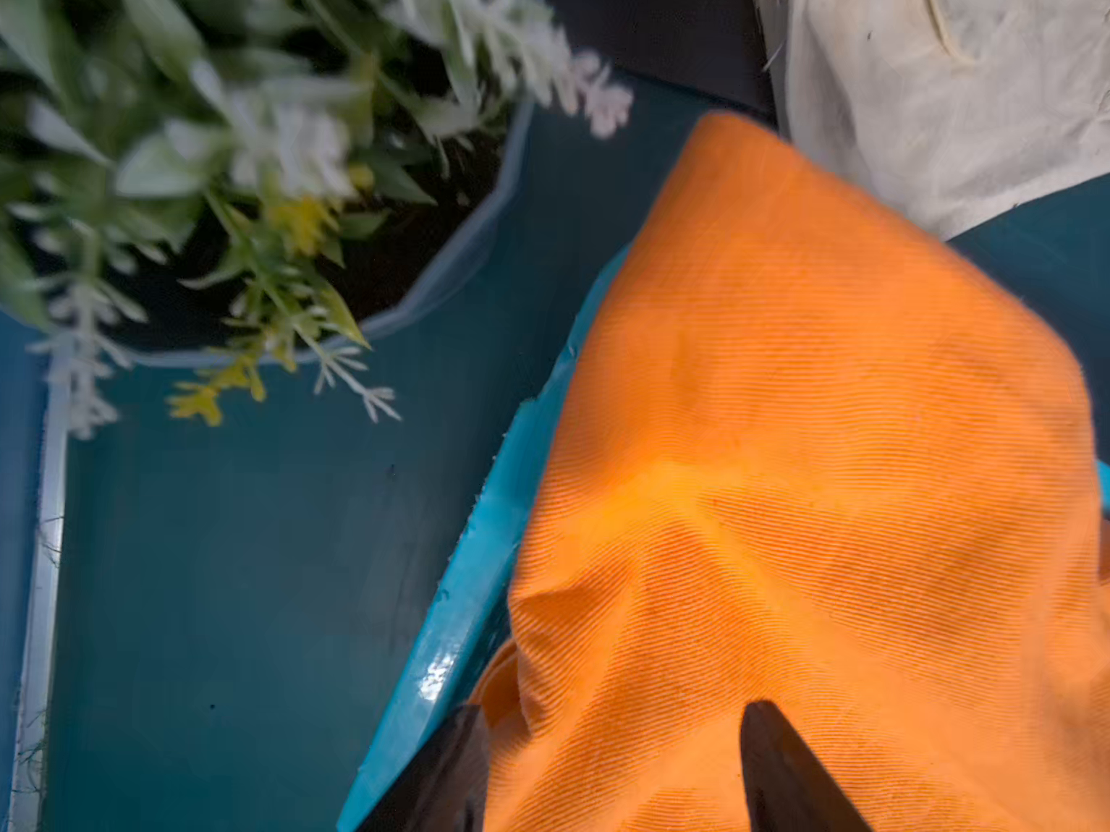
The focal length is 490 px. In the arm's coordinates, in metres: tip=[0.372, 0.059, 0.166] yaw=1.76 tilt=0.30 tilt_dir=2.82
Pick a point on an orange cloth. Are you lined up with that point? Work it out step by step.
Orange cloth: at (817, 532)
Where the gripper would land: (601, 595)
Offset right in the picture ~ 0.062 m
Offset up in the picture ~ 0.011 m
Picture right, in the arm's axes = (cos(yaw), sin(yaw)) = (cos(1.76), sin(1.76)) = (-0.188, 0.982)
Picture up, in the arm's axes = (-sin(yaw), cos(yaw)) = (-0.982, -0.188)
Move = offset right * picture right + offset up * picture up = 0.062 * (-0.188, 0.982) + 0.011 * (-0.982, -0.188) = (-0.022, 0.059) m
New position = tip + move = (0.372, 0.059) + (-0.022, 0.059) = (0.350, 0.118) m
Distance to move = sqrt((-0.022)**2 + 0.059**2) = 0.063 m
Lined up (within 0.02 m)? 0.063 >= 0.02, so no
